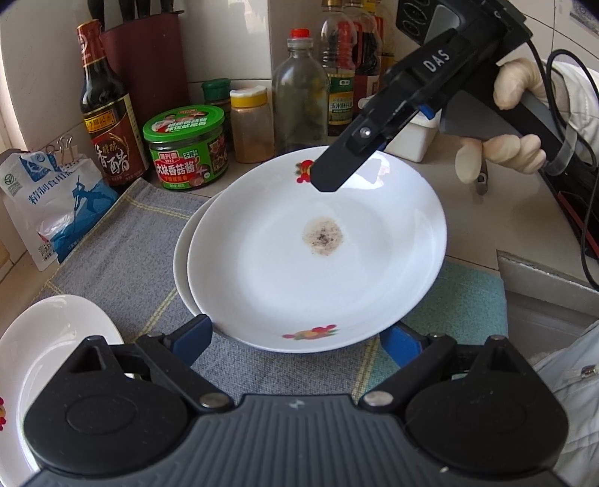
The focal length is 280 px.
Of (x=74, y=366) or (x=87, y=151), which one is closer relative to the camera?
(x=74, y=366)

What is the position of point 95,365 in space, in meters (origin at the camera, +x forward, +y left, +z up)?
(0.074, 0.071, -0.041)

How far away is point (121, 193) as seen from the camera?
310 mm

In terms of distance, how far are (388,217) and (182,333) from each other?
0.156 metres

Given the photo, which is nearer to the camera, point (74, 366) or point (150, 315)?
point (74, 366)

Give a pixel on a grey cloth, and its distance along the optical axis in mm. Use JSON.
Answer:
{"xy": [131, 244], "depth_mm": 249}

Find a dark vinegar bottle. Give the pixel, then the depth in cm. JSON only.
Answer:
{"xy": [104, 109], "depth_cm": 23.4}

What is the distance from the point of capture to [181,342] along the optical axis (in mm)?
102

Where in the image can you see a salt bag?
(56, 202)

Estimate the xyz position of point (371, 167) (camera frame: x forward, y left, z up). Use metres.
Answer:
(0.205, -0.058, 0.063)

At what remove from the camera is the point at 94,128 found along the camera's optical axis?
243 millimetres

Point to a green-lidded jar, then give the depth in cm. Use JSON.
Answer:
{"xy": [187, 146], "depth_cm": 27.3}

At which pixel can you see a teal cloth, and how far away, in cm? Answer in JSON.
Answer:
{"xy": [457, 299], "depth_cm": 19.1}

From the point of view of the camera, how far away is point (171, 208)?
0.287 metres

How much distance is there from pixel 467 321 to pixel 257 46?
1.255 ft

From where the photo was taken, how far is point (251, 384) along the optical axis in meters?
0.154

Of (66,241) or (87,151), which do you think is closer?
(66,241)

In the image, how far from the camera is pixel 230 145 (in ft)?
1.190

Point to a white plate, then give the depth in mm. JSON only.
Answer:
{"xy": [299, 269], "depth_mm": 190}

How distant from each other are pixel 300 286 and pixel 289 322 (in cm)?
2.8

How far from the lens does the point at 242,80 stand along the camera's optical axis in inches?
13.12

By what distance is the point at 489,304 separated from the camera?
0.184m

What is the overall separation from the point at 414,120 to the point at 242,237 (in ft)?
0.859
